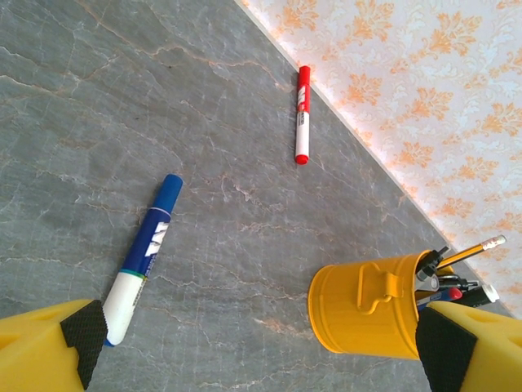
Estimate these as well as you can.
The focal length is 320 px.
- How far should the jaws open to grab the blue marker at pixel <124, 294>? (Unit: centimeters)
- It measures about 1.8 centimeters.
- The blue marker at pixel <124, 294>, length end to end? (Unit: centimeters)
- close to 12.7 centimeters
- Estimate the distance from the camera to the red marker at pixel <303, 93>. (Unit: centimeters)
- Depth: 41.2 centimeters.
- From where this photo was taken, how far away is the yellow cup at pixel <361, 302>? (Unit: centimeters)
- Somewhere near 27.6 centimeters.
